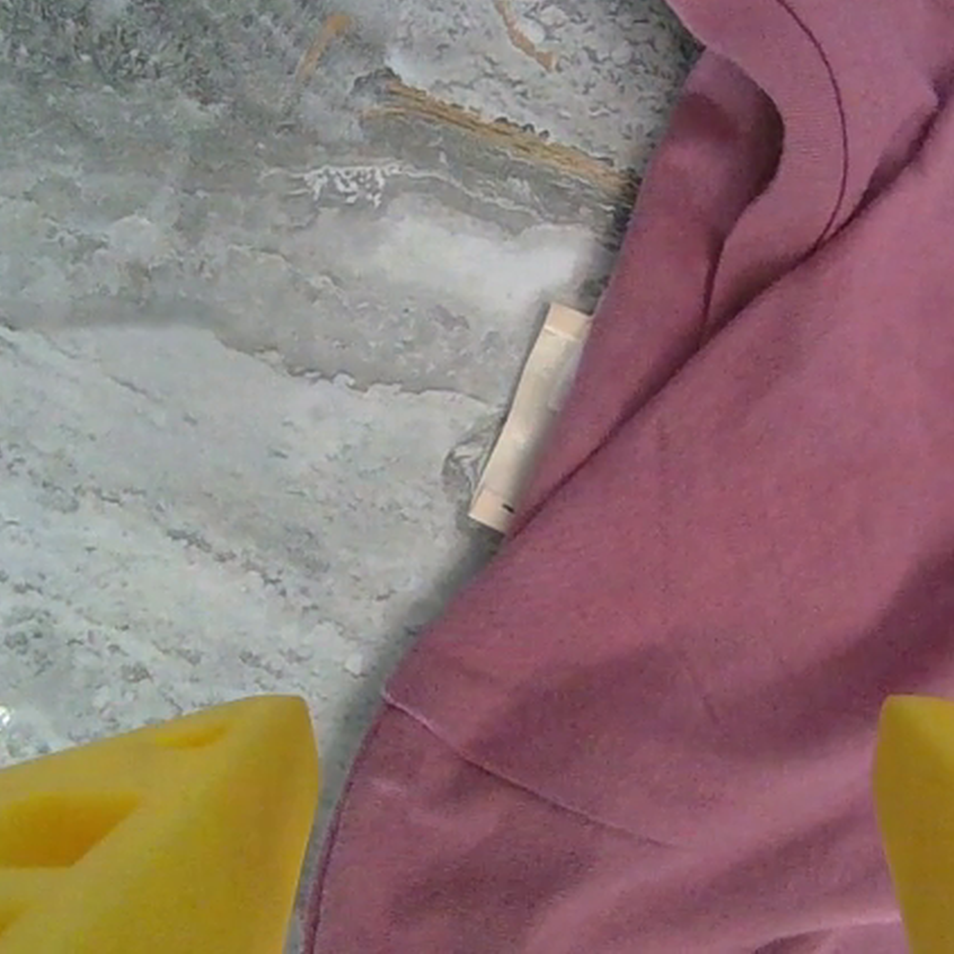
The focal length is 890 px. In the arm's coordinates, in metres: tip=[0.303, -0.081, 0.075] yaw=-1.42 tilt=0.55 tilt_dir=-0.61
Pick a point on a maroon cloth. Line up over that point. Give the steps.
Maroon cloth: pixel (882, 447)
Spot straight below the gripper: (462, 612)
Offset right in the picture ≈ 0.086 m
Offset up in the picture ≈ 0.023 m
Picture right, in the arm's axes = (cos(yaw), sin(yaw)) = (cos(-1.42), sin(-1.42)) = (0.150, -0.989)
Picture up, in the arm's axes = (-sin(yaw), cos(yaw)) = (0.989, 0.150)
Move = offset right × picture right + offset up × picture up = 0.086 × (0.150, -0.989) + 0.023 × (0.989, 0.150) = (0.036, -0.082) m
Target = tip + move = (0.303, -0.081) + (0.036, -0.082) = (0.339, -0.163) m
Length of the move = √(0.036² + (-0.082)²) = 0.090 m
Lined up before moving (within 0.02 m)? 0.090 ≥ 0.02, so no
